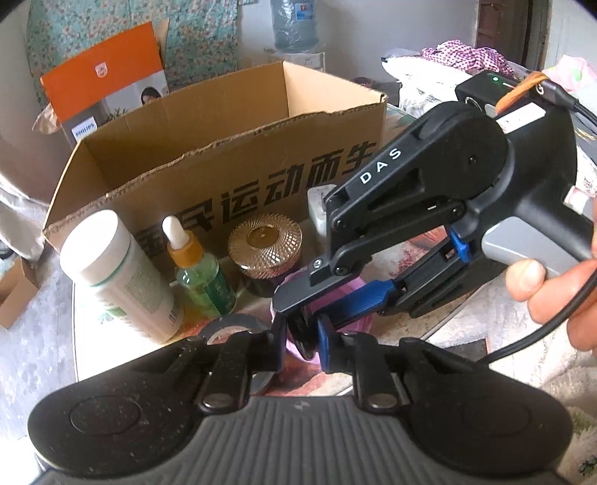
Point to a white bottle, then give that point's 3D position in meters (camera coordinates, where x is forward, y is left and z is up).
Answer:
(119, 273), at (0.148, 0.113, -0.011)

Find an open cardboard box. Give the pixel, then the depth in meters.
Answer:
(224, 149), 0.183 meters

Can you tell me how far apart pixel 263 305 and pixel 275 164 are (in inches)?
4.58

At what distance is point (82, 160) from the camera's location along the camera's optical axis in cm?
25.3

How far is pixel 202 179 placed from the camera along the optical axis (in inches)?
7.54

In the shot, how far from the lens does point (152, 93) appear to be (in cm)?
81.5

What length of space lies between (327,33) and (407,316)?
2.02m

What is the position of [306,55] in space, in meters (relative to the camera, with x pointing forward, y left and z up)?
(1.341, -0.037, 1.180)

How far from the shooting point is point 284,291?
157 mm

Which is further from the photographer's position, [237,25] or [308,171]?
[237,25]

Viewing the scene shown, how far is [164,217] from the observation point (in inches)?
7.69

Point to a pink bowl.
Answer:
(364, 323)

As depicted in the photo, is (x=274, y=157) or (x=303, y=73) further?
(x=303, y=73)

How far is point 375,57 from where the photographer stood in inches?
67.85

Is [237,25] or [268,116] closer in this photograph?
[268,116]

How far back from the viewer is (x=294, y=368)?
194mm

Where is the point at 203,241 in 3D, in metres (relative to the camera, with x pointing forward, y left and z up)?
(0.234, 0.085, 0.012)

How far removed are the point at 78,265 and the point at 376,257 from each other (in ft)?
0.78

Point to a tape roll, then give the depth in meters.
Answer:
(231, 324), 0.203 meters

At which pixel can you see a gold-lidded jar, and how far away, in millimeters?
(265, 246), 209 millimeters

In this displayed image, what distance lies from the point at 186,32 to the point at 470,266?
178.8cm

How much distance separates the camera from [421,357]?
0.08m

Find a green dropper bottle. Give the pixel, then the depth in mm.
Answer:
(198, 273), 181 mm
